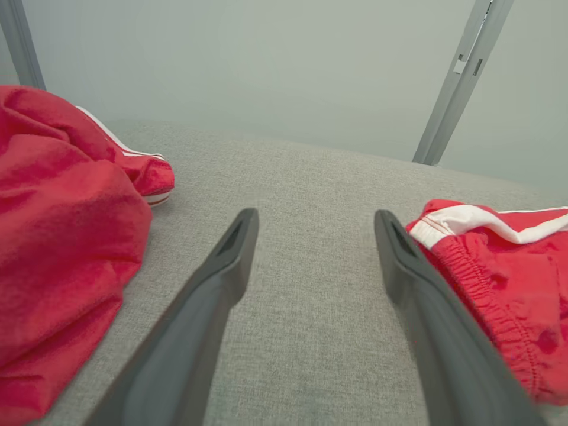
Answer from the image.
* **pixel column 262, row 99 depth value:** 681mm
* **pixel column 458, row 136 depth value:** 679mm
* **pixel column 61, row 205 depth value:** 150mm
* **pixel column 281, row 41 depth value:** 601mm
